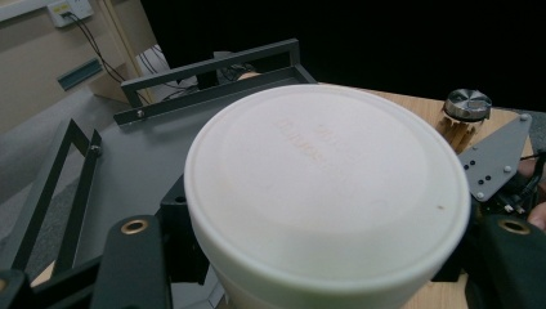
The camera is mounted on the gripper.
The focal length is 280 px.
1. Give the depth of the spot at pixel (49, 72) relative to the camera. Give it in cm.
About 122.9 cm
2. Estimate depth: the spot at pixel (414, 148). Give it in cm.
About 8.1 cm
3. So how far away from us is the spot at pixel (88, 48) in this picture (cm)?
About 133.7 cm
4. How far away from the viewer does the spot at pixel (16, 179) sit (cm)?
About 148.6 cm
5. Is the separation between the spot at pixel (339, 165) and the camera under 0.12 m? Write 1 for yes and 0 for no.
1
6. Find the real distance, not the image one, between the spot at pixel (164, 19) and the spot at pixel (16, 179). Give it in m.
About 1.181 m
